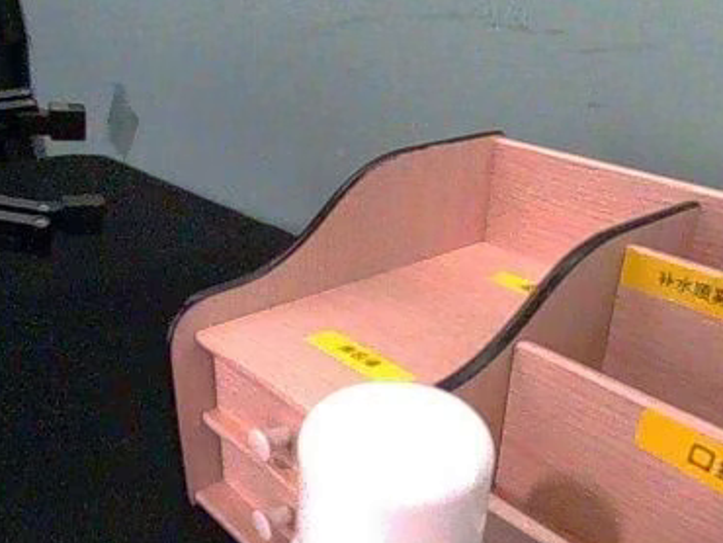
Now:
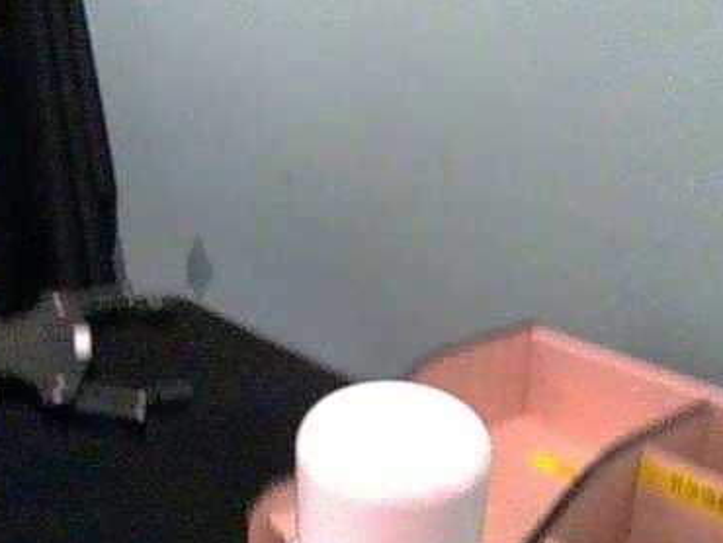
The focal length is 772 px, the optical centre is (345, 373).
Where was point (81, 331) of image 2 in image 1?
out of view
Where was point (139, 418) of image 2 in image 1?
[41, 226]
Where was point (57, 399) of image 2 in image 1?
out of view
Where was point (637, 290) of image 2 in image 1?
[612, 100]
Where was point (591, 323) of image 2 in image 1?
[557, 144]
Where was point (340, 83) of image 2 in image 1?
out of view
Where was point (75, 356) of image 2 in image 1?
out of view
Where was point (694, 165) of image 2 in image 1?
out of view
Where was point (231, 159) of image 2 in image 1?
out of view
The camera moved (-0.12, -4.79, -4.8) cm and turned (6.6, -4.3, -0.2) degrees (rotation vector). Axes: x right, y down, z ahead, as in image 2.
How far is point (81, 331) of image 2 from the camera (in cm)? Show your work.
Same point in image 1: out of view, so can't triangulate
Depth by eye ≈ 43.0 cm
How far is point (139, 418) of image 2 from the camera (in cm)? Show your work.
Same point in image 1: (41, 226)
Lens distortion: small
With the camera's turn undone = (41, 226) rotated by (-6.6, 4.3, 0.2) degrees = (110, 318)
Disparity in y = 318 − 418 = -100 px
Pixels from centre = 318 − 373 = -55 px
Depth = (focal length × move down − pixels from centre × move ahead) ÷ disparity = (772 × (-4.79) − (-55) × (-4.8)) ÷ (-100) = (-3697.88 − 264) ÷ (-100) = -3961.88 ÷ (-100) = 39.6 cm
